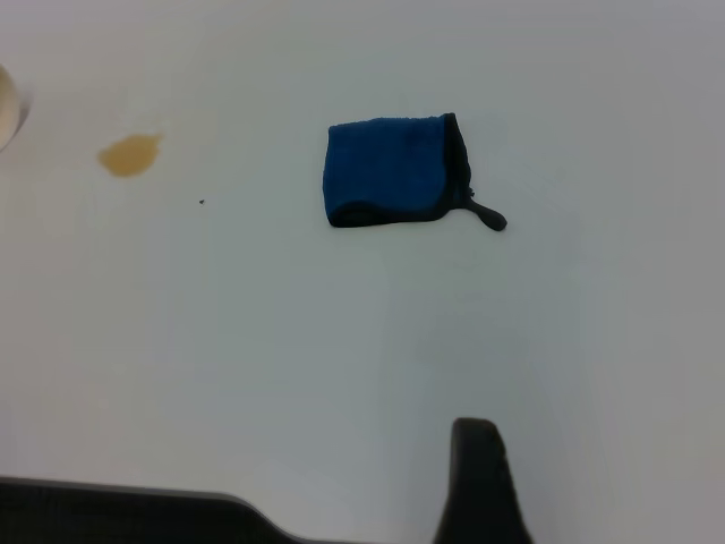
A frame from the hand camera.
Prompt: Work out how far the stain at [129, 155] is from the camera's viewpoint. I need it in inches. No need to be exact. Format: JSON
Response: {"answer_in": 25}

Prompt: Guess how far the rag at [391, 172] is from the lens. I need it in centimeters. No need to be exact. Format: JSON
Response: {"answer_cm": 59}

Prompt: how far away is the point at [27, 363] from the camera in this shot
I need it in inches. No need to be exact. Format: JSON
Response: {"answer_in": 21}

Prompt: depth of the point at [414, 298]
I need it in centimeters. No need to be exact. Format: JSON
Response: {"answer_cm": 54}

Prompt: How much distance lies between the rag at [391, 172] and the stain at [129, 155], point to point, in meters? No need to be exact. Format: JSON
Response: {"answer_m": 0.24}

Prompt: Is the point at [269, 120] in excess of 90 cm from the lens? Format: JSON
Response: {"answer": false}

